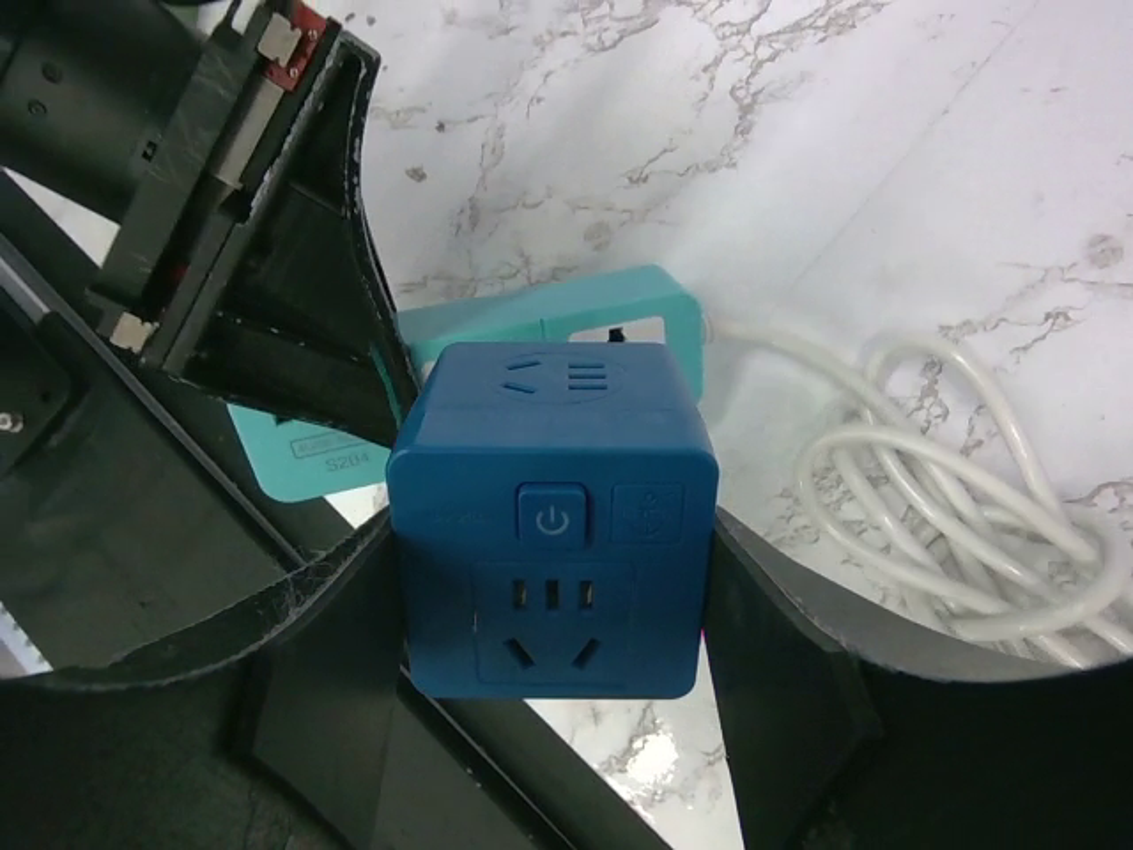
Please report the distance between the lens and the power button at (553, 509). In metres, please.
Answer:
~0.122 metres.
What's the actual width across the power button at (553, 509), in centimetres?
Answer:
~1.2 centimetres.
